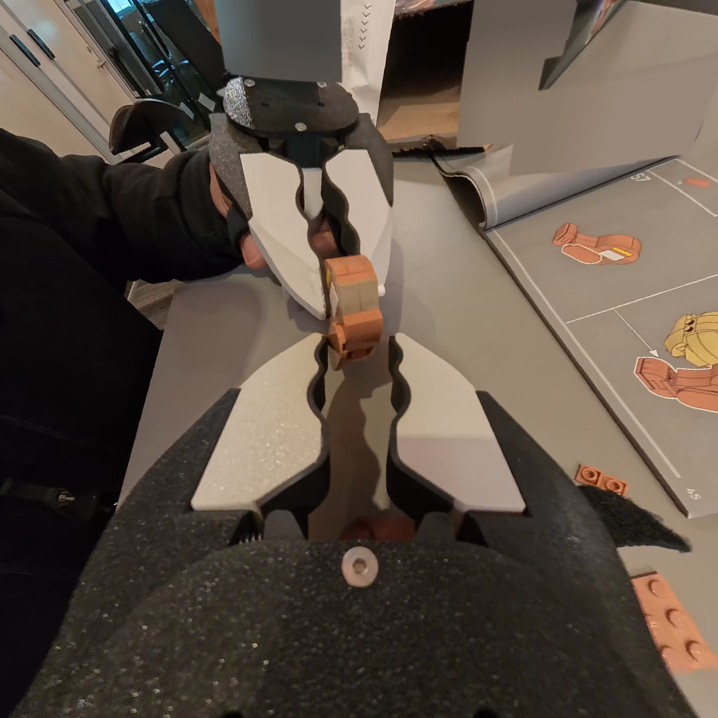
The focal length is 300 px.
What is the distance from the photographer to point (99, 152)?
2.456m

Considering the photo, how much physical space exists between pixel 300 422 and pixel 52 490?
0.192m

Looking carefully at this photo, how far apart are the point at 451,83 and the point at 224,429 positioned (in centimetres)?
47.3

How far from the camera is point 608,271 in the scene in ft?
0.569

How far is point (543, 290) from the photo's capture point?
181 millimetres

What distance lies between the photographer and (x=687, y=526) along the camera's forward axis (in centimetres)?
11.4

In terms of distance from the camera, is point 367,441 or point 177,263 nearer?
point 367,441

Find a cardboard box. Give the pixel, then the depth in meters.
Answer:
[419,109], 0.356 meters

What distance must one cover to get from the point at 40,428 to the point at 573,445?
29.1cm

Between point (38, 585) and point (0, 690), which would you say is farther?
point (38, 585)

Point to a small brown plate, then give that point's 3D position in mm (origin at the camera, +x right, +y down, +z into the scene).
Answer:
(602, 479), at (103, 51, 127)

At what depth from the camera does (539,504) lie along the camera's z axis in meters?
0.064

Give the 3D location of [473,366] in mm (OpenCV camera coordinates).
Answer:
(67, 4, 175)

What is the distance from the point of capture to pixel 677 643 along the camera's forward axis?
0.099 meters

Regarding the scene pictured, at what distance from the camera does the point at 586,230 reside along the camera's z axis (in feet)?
0.629

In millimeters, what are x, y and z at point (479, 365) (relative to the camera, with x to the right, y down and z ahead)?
(70, 4, 174)

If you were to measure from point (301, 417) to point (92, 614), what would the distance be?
0.050 meters

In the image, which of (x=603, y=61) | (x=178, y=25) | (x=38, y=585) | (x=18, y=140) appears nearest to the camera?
(x=38, y=585)

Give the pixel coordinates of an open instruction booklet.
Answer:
(621, 311)

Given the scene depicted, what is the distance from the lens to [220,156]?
14.9 centimetres
